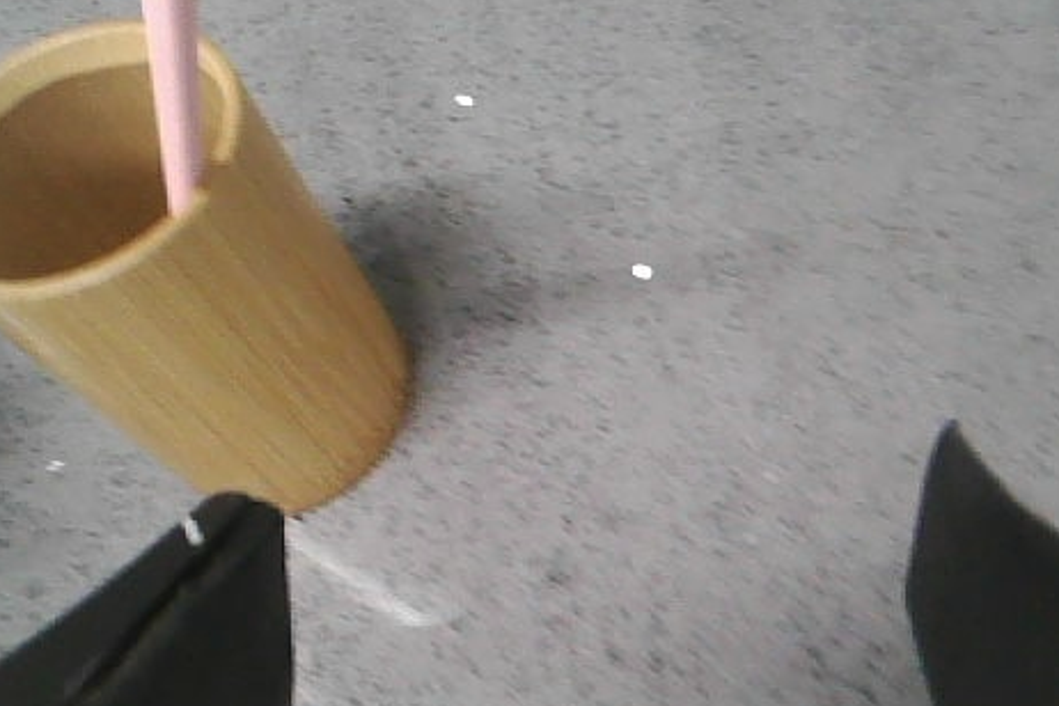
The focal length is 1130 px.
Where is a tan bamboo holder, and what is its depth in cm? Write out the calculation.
Location: (223, 328)
Edge pixels: (79, 388), (278, 142)
Size in the image = √((278 - 79)² + (388 - 142)²) = 316 px
Actual size ≈ 7.6 cm
Distance = focal length · actual size / size in the image = 1130 · 7.6 / 316 = 27.2 cm
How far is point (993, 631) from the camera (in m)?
0.09
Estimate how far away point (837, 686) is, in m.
0.29
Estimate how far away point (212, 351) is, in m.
0.27
